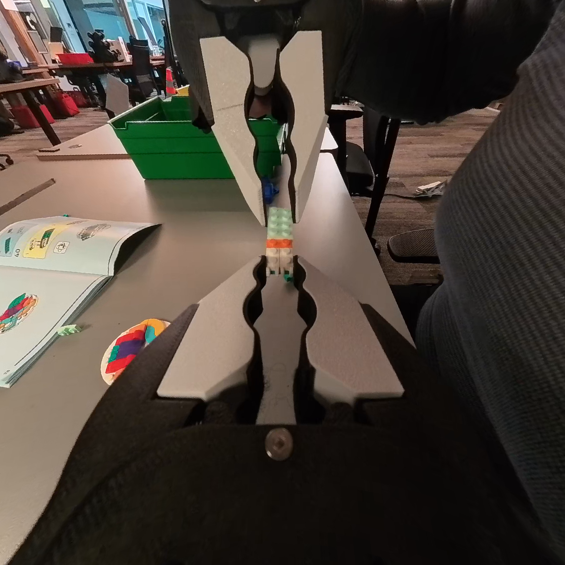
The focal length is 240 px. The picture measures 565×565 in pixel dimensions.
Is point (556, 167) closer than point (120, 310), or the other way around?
point (556, 167)

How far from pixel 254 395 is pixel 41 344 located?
19.9cm

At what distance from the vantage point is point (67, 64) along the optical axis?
3.077 meters

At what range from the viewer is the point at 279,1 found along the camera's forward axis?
0.401 feet

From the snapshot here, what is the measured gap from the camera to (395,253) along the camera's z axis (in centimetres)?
43.0

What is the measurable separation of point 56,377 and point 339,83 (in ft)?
1.246

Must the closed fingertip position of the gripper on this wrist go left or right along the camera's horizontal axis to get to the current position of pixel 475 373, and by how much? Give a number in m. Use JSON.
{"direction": "right", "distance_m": 0.133}

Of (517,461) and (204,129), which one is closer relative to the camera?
(517,461)

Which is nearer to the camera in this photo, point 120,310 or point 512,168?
point 512,168

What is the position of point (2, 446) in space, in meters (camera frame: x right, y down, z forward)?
(-0.188, 0.110, 0.159)

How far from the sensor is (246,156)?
0.141 metres

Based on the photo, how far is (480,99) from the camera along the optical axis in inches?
10.33

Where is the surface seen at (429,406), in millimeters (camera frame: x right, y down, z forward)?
(38, 32, 61)

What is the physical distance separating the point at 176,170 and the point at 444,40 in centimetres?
43.0

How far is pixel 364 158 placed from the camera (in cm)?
113.0

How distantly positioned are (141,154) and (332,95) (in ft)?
1.427

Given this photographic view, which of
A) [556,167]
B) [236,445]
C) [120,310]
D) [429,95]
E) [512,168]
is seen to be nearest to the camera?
[236,445]

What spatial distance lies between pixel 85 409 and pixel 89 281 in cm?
14.3

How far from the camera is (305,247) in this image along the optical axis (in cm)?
30.7

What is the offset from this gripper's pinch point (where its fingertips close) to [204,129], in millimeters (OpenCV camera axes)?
(-58, -98, 23)

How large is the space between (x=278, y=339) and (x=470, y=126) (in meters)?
4.575

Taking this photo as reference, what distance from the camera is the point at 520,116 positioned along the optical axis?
0.154 meters

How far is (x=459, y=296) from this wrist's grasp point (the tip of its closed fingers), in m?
0.136

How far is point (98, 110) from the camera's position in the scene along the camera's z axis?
4742mm

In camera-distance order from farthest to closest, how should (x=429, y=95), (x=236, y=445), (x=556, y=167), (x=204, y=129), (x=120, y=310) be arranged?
(x=429, y=95) > (x=120, y=310) > (x=204, y=129) > (x=556, y=167) > (x=236, y=445)

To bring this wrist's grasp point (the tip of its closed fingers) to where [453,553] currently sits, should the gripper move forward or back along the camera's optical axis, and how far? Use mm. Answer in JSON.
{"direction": "back", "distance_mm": 115}

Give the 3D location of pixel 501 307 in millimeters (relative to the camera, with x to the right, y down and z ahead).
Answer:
(131, 15, 142)
